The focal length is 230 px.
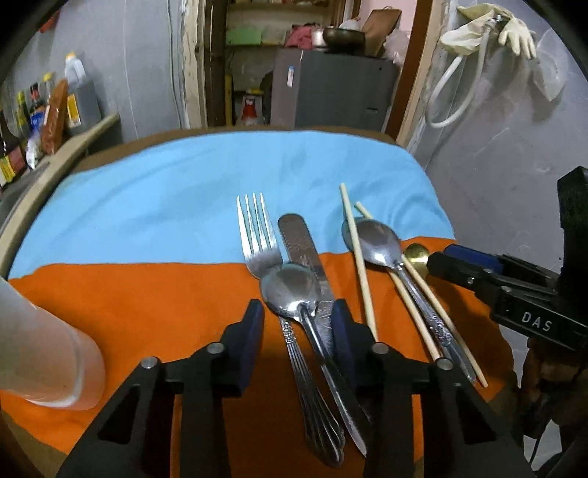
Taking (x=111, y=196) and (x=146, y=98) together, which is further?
(x=146, y=98)

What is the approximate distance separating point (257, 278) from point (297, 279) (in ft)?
0.085

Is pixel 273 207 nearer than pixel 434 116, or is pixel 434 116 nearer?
pixel 273 207

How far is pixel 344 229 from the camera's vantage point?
0.172m

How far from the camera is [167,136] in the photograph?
0.215 m

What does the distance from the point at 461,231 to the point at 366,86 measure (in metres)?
0.755

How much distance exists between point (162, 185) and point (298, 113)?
0.898 m

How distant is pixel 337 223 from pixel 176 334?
0.139 metres

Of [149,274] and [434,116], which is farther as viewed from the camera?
[434,116]

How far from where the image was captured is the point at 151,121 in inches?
18.15

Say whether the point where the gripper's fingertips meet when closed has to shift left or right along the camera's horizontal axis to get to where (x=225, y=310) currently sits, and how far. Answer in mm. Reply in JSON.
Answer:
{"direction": "left", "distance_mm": 40}

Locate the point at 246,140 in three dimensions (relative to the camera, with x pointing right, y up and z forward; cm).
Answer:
(-5.0, 10.9, 20.7)

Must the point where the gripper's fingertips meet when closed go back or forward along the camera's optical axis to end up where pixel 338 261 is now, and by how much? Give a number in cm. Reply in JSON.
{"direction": "forward", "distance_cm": 2.5}

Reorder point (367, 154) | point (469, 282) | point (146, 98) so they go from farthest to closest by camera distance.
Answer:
point (146, 98) > point (367, 154) > point (469, 282)

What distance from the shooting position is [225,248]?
15.0 centimetres

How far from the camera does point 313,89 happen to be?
78.8 centimetres

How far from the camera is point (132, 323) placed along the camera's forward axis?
0.106 m

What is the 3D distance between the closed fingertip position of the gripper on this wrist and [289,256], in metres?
0.037

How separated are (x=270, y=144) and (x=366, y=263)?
0.480ft

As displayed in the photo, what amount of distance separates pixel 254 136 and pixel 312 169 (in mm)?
72

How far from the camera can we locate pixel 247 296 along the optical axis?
0.131 meters

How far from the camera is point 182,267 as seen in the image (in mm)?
136

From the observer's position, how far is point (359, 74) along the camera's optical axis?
753mm

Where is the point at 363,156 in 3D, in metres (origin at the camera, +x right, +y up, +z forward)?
(0.075, 0.100, 0.226)

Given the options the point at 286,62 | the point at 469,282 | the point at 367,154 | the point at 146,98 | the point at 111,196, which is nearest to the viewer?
the point at 469,282

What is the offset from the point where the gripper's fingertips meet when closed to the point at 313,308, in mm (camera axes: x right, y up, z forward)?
(11, 0, -5)

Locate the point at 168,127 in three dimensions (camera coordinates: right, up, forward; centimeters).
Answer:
(-35.6, 33.9, 49.5)
